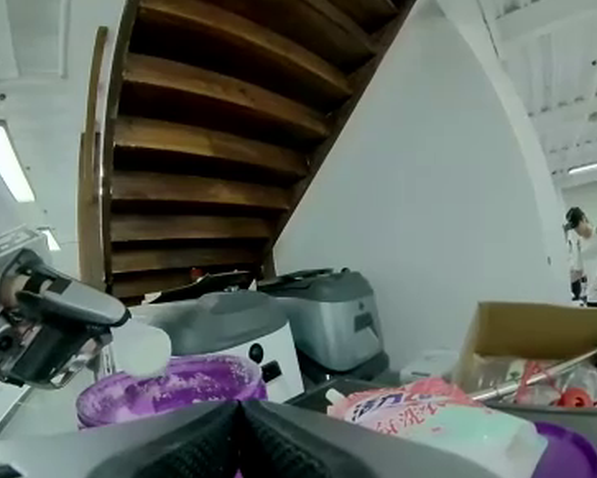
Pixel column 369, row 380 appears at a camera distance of 41.1 in.
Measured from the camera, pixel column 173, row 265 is 61.2 in away.
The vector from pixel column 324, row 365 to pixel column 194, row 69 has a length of 55.7 in.
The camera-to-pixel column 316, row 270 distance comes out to 52.7 in.
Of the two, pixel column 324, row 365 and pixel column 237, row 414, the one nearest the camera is pixel column 237, row 414.
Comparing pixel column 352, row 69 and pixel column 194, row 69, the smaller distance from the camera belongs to pixel column 194, row 69.
